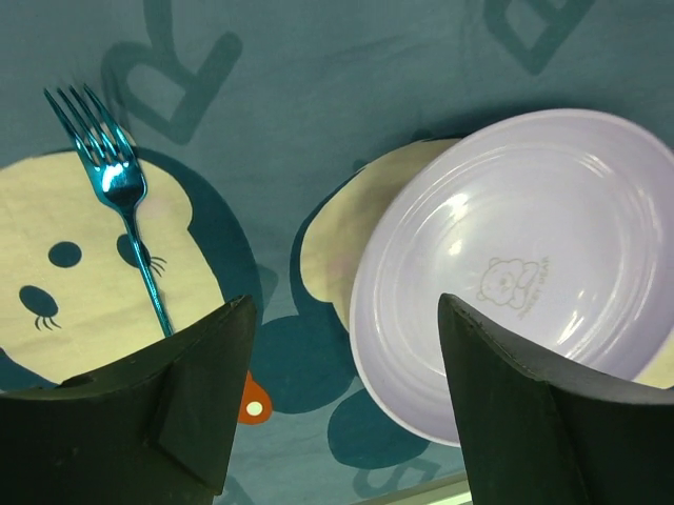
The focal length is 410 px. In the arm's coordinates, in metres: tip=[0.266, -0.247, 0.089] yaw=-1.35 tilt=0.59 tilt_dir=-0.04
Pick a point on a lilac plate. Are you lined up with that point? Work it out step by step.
Lilac plate: at (527, 264)
Going straight down, the gripper lands at: (323, 249)
Error right in the image ≈ 0.119 m
Error up in the image ≈ -0.015 m
Image right, in the arm's axes = (cos(yaw), sin(yaw)) = (cos(-1.35), sin(-1.35)) = (0.219, -0.976)
Image up, in the arm's axes = (-sin(yaw), cos(yaw)) = (0.976, 0.219)
Move = error right × image right + error up × image up = 0.119 × (0.219, -0.976) + (-0.015) × (0.976, 0.219) = (0.011, -0.119) m
Target = tip + move = (0.266, -0.247) + (0.011, -0.119) = (0.277, -0.366) m
Length of the move = √(0.011² + (-0.119)²) = 0.120 m
Lined up (within 0.02 m)? 0.120 ≥ 0.02, so no
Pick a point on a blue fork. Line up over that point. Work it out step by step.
Blue fork: at (121, 201)
Going straight down, the gripper lands at: (323, 249)
Error right in the image ≈ -0.097 m
Error up in the image ≈ 0.030 m
Image right, in the arm's axes = (cos(yaw), sin(yaw)) = (cos(-1.35), sin(-1.35)) = (0.219, -0.976)
Image up, in the arm's axes = (-sin(yaw), cos(yaw)) = (0.976, 0.219)
Move = error right × image right + error up × image up = -0.097 × (0.219, -0.976) + 0.030 × (0.976, 0.219) = (0.008, 0.101) m
Target = tip + move = (0.266, -0.247) + (0.008, 0.101) = (0.274, -0.146) m
Length of the move = √(0.008² + 0.101²) = 0.101 m
Lined up before moving (within 0.02 m)? 0.101 ≥ 0.02, so no
